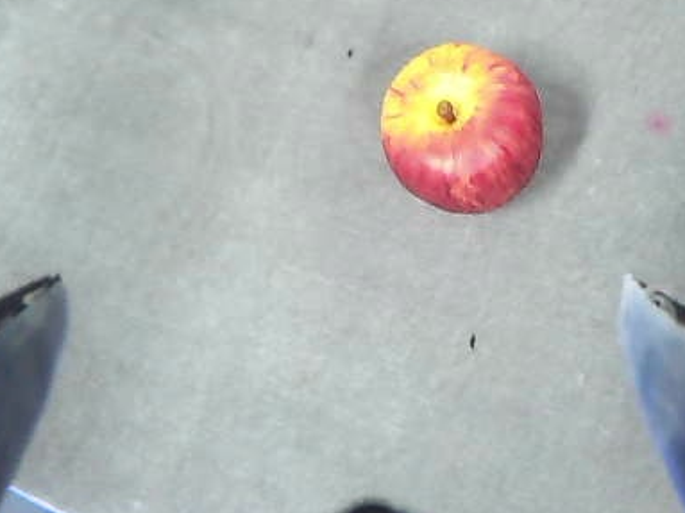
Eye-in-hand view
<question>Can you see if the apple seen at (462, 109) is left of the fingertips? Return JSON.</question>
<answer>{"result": false}</answer>
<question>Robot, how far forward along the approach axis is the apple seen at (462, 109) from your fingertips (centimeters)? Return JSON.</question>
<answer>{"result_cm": 20.4}</answer>
